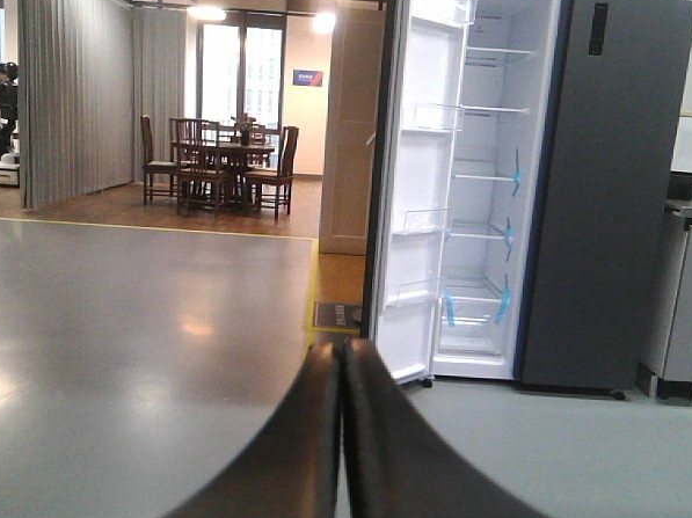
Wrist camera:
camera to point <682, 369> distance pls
2.4 metres
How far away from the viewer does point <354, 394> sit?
0.1 metres
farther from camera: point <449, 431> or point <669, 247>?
Point <669, 247>
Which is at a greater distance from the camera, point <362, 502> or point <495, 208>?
Point <495, 208>
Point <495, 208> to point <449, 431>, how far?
1.1 metres
